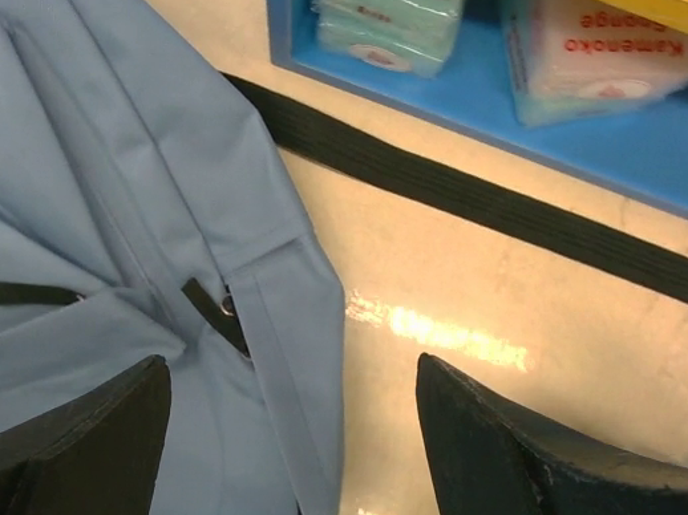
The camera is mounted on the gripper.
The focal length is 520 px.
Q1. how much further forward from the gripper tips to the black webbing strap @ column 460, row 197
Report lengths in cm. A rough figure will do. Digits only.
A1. 16

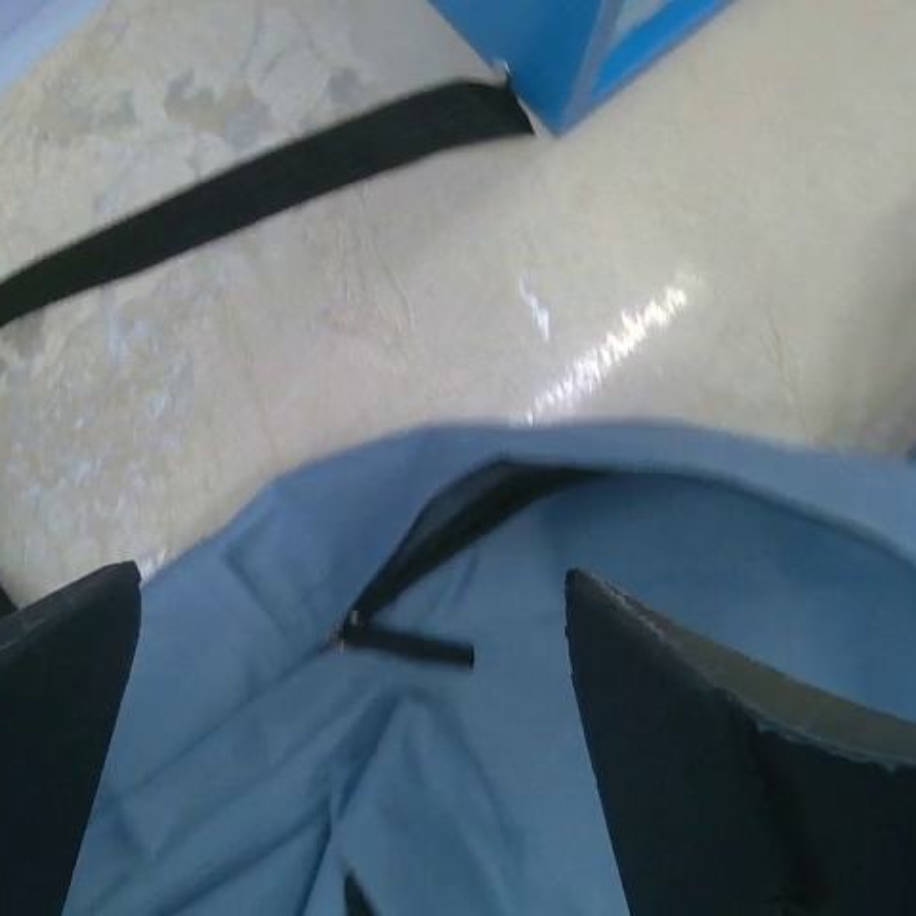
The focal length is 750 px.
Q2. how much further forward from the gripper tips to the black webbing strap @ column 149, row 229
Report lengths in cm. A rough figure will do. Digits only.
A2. 20

